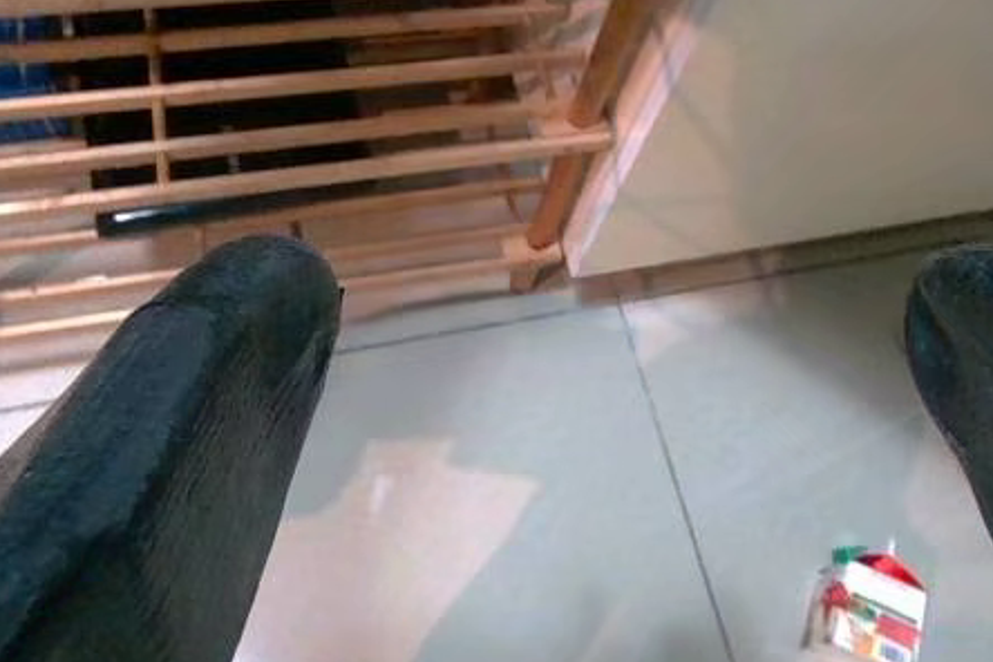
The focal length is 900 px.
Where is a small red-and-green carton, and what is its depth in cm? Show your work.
Position in the image: (864, 609)
Opposite edges: (815, 588), (925, 618)
Size in pixels = √((925 − 815)² + (618 − 588)²) = 114 px
Real size ≈ 9.4 cm
Distance from the camera = focal length × real size / size in pixels = 900 × 9.4 / 114 = 74.2 cm
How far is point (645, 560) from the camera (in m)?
0.77
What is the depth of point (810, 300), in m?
0.93
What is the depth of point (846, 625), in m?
0.76
